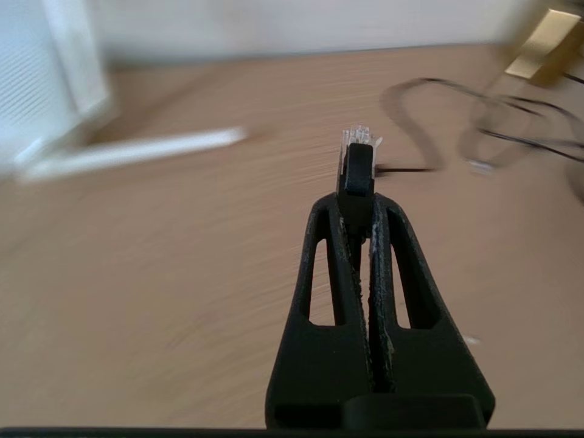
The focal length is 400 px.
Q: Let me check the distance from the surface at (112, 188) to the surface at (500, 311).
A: 0.351 m
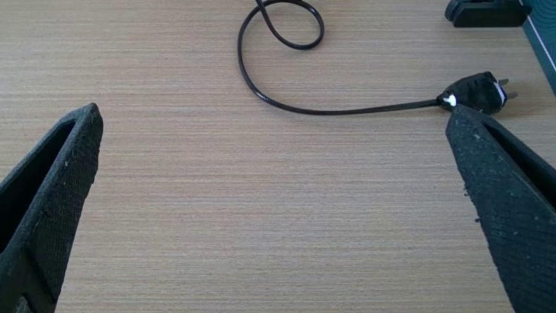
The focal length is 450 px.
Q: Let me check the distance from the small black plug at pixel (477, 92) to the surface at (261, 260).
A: 0.199 m
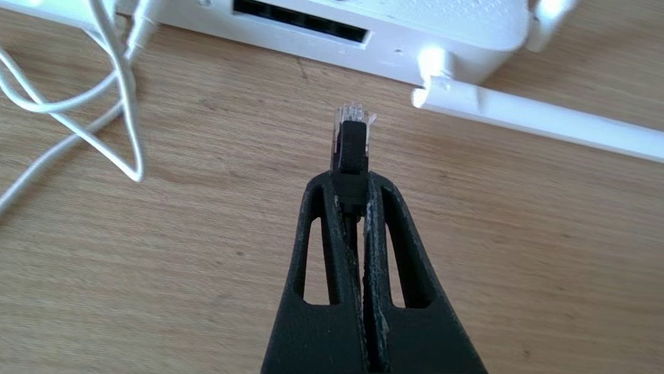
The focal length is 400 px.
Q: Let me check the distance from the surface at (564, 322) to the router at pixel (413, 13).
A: 0.145 m
